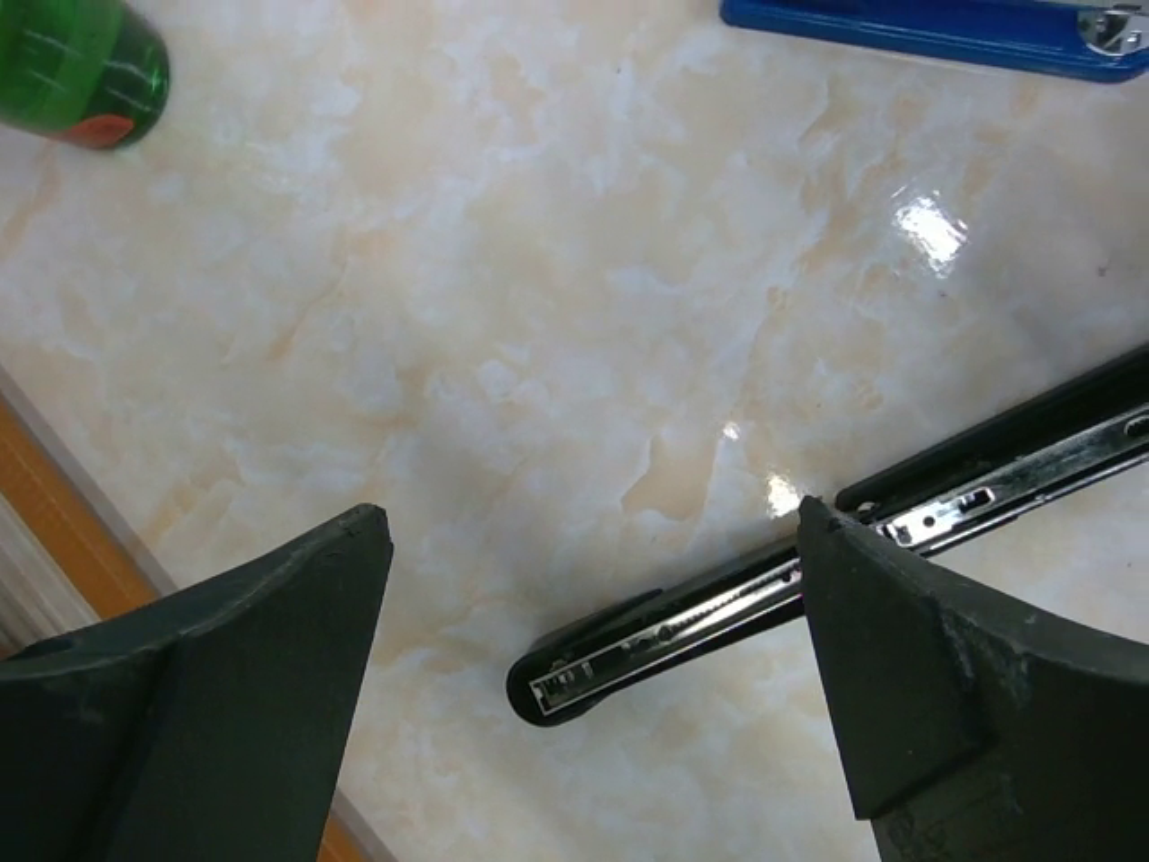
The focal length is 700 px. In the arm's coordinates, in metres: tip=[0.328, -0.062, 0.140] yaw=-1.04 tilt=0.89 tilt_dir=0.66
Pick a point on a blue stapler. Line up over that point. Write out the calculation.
Blue stapler: pixel (1090, 40)
Going straight down, the gripper lands at: (642, 484)
Error right in the image ≈ 0.154 m
Error up in the image ≈ 0.152 m
Image right, in the arm's axes = (cos(yaw), sin(yaw)) = (cos(-1.04), sin(-1.04)) = (0.506, -0.862)
Image up, in the arm's axes = (-sin(yaw), cos(yaw)) = (0.862, 0.506)
Move = error right * image right + error up * image up = 0.154 * (0.506, -0.862) + 0.152 * (0.862, 0.506) = (0.209, -0.056) m
Goal = tip + move = (0.328, -0.062) + (0.209, -0.056) = (0.537, -0.118) m
Length of the move = sqrt(0.209^2 + (-0.056)^2) = 0.216 m
Already lined up (within 0.02 m)? 0.216 >= 0.02, so no
